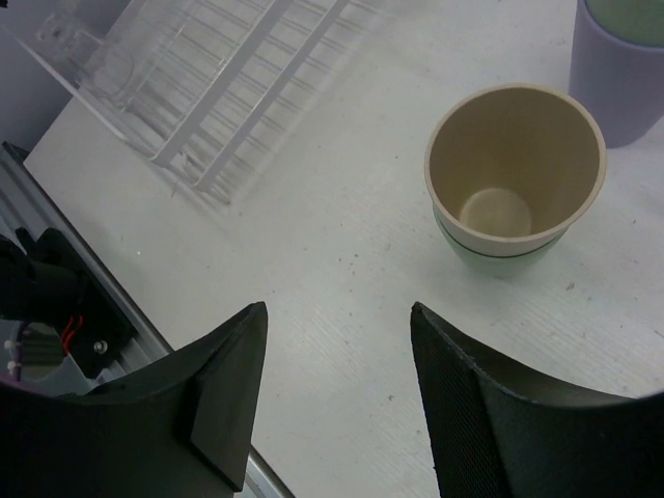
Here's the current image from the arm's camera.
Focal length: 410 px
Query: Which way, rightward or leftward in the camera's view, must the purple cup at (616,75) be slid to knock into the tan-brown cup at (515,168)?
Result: leftward
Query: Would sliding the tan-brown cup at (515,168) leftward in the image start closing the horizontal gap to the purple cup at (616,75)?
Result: no
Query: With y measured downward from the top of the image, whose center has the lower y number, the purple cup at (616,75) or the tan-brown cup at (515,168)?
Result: the purple cup
